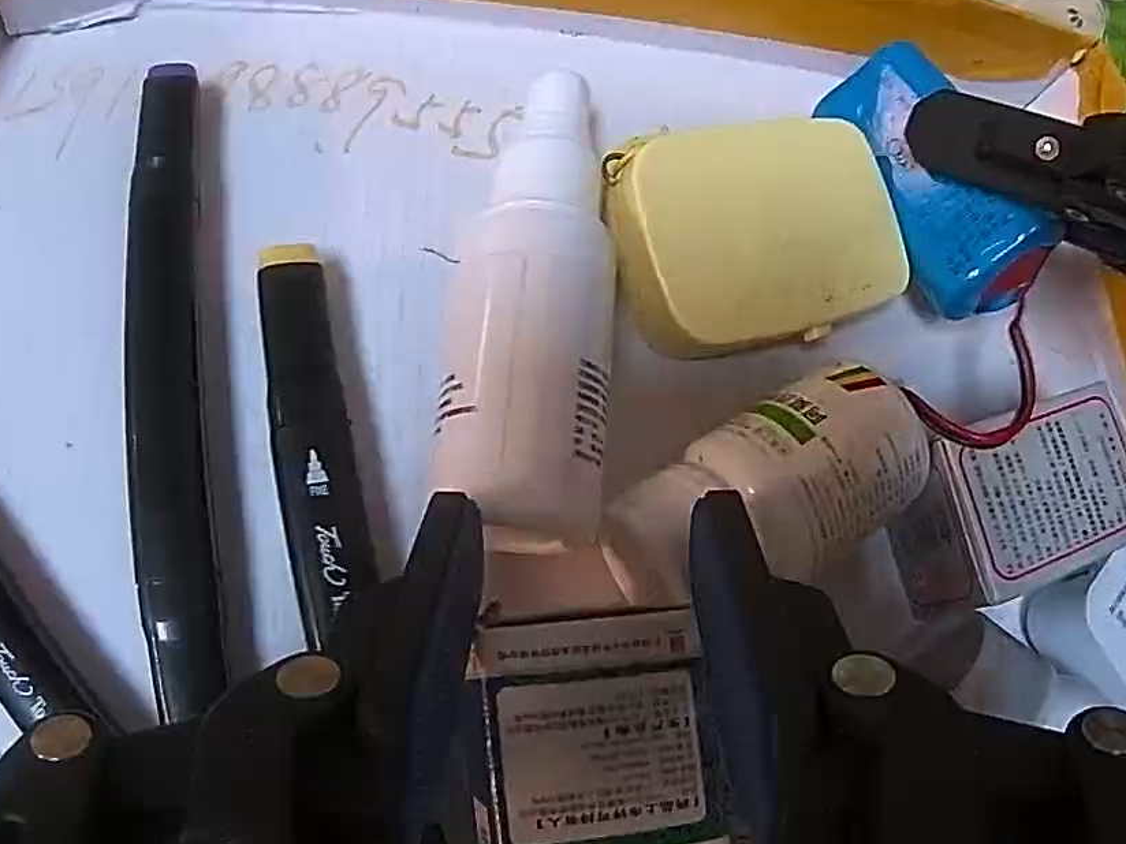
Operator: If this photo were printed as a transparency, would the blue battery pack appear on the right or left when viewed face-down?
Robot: Left.
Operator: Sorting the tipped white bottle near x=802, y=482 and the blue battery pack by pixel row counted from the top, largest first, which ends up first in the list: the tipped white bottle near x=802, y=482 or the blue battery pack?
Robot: The tipped white bottle.
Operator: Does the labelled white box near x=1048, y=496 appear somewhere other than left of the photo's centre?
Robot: Yes.
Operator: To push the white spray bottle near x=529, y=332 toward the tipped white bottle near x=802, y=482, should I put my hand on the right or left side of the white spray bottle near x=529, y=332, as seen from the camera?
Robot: Left.
